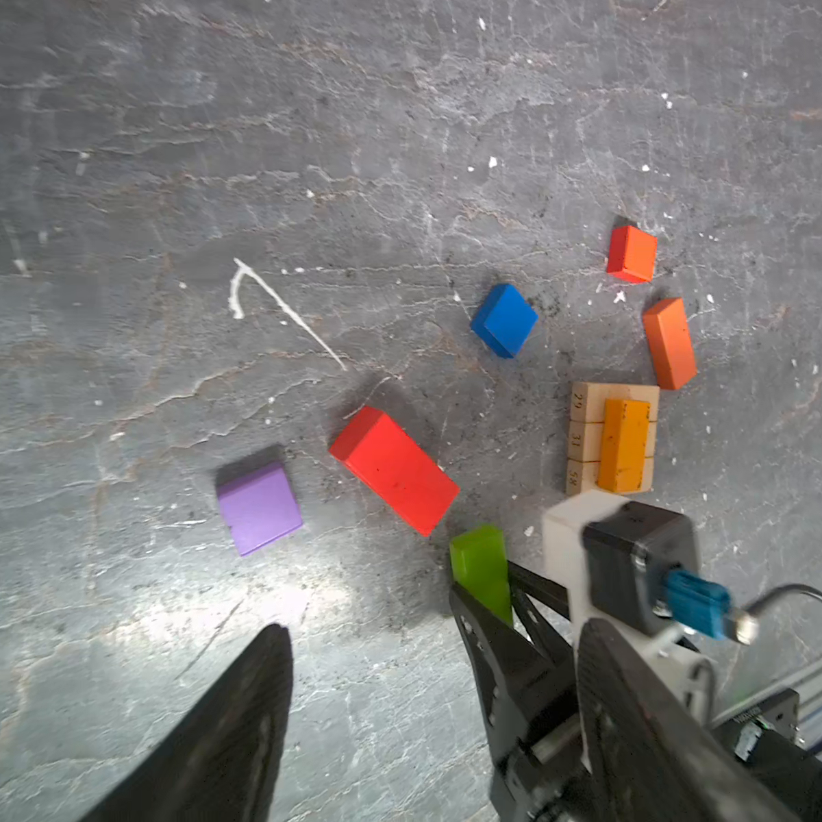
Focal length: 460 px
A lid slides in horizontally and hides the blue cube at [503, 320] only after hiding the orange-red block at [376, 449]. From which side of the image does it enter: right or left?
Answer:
left
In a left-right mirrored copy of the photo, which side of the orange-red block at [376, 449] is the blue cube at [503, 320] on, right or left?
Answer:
left
